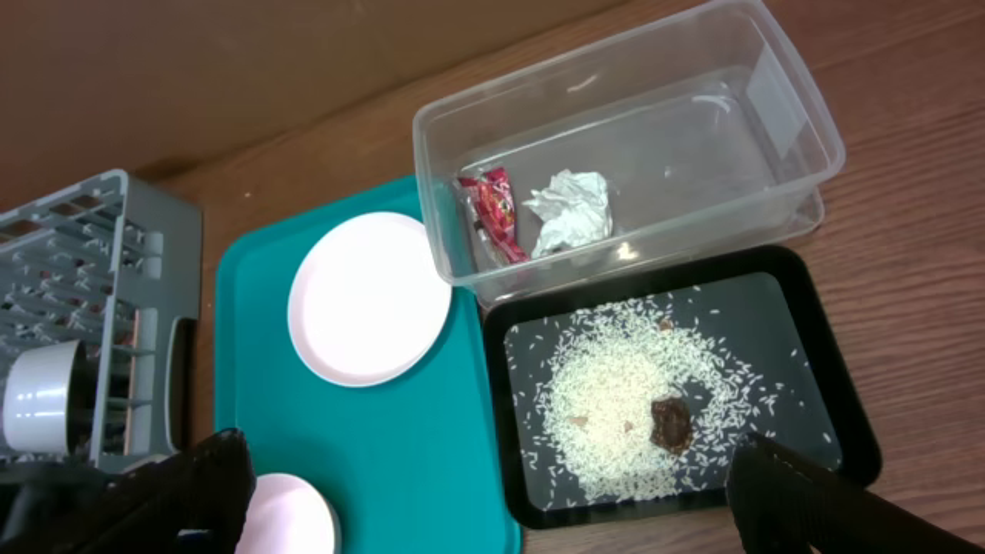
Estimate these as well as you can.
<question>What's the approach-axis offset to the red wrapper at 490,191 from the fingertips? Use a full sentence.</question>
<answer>The remaining forward travel before the fingers are even with the red wrapper at 490,191 is 0.429 metres.</answer>
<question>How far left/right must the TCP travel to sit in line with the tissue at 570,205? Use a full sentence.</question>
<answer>The lateral move that lines the hand up with the tissue at 570,205 is 0.071 metres right.</answer>
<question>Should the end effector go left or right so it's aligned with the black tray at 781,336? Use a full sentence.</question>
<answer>To line up with the black tray at 781,336, the gripper must shift right.</answer>
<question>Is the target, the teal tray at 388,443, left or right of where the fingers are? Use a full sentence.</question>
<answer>To grasp the teal tray at 388,443, the jaws have to slide left.</answer>
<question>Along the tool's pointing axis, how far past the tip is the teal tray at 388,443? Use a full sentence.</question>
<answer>The approach depth from the fingertips to the teal tray at 388,443 is about 0.295 metres.</answer>
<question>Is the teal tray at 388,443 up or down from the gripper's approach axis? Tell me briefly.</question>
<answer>Move the gripper down.</answer>
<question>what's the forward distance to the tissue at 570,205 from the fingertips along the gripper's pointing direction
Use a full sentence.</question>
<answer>Ignoring sideways offset, the tissue at 570,205 is ahead of the fingertips along the gripper's pointing direction by 0.365 metres.</answer>
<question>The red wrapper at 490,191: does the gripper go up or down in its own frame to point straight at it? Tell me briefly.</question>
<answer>Move the gripper down.</answer>
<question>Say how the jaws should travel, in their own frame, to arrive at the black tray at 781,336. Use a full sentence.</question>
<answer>Move the gripper 0.240 metres right, 0.146 metres down and 0.282 metres forward.</answer>
